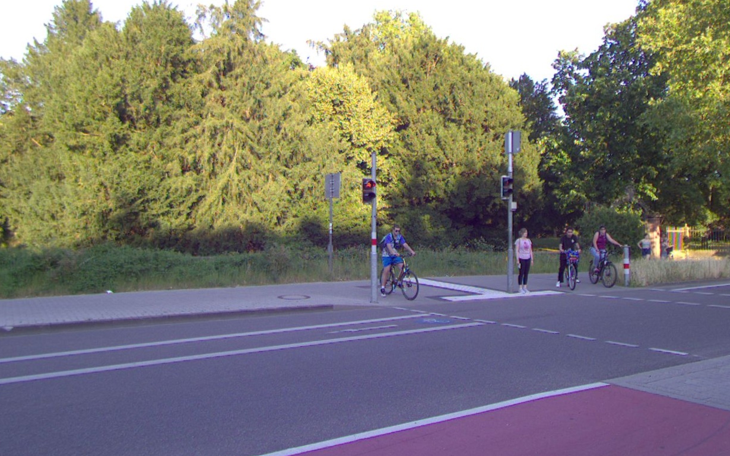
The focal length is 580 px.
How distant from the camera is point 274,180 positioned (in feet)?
113

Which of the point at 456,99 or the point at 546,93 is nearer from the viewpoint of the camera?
the point at 456,99

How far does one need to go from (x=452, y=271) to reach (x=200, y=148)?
64.2 feet

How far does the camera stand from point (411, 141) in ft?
131

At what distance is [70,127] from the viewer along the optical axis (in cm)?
3175

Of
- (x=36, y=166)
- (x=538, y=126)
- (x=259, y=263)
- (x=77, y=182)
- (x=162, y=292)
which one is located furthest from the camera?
(x=538, y=126)

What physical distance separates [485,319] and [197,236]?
26320mm

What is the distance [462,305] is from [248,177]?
24.2 m

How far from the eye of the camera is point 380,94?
42.8 m

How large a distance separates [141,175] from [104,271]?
17.6 m

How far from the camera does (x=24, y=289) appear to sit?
45.6ft

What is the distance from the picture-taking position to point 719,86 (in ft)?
82.5

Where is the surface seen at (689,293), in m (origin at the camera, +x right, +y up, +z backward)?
(7.92, -1.54, -14.58)

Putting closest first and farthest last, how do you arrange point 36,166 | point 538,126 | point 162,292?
point 162,292 < point 36,166 < point 538,126

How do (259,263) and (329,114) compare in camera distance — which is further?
(329,114)

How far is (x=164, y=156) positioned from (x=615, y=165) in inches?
1348

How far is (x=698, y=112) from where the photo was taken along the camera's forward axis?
82.0 feet

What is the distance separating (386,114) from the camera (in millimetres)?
40208

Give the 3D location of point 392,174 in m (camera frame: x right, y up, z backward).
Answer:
(1.82, 3.52, -39.75)

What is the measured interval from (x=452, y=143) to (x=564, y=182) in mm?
17079

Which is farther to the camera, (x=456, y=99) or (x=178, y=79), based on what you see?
(x=456, y=99)

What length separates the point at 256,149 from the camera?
3594 cm

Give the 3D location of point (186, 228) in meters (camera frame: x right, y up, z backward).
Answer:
(-10.38, -0.01, -33.67)
